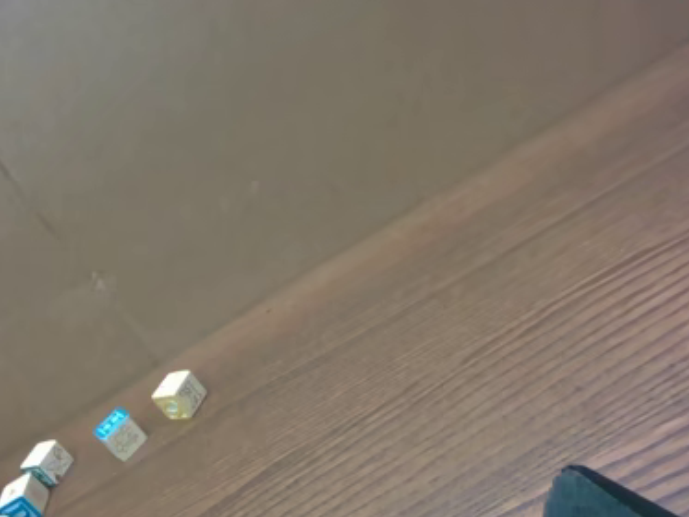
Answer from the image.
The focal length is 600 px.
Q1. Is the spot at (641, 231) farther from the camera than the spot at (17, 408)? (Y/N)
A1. N.

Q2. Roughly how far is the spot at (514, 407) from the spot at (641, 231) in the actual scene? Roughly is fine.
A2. Approximately 0.16m.

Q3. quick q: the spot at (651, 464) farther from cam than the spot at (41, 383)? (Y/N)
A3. N.

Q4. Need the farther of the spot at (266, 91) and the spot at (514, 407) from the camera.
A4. The spot at (266, 91) is the farther one.

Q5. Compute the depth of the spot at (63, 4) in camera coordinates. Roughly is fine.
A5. 0.51m or so.

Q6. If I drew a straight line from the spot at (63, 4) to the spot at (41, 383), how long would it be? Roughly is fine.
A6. Roughly 0.39m.

